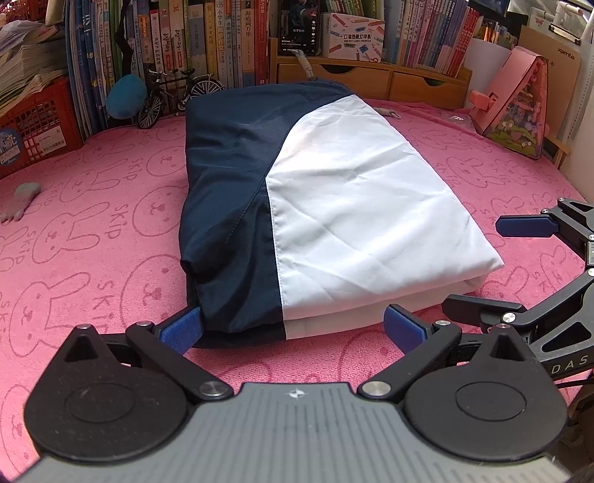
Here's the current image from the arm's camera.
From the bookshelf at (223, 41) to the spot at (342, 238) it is 0.434 m.
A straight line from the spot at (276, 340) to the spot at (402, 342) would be 0.073 m long.
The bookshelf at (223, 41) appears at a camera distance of 0.381 m.
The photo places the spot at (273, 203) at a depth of 0.177 m.
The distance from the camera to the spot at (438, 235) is 0.176 m.
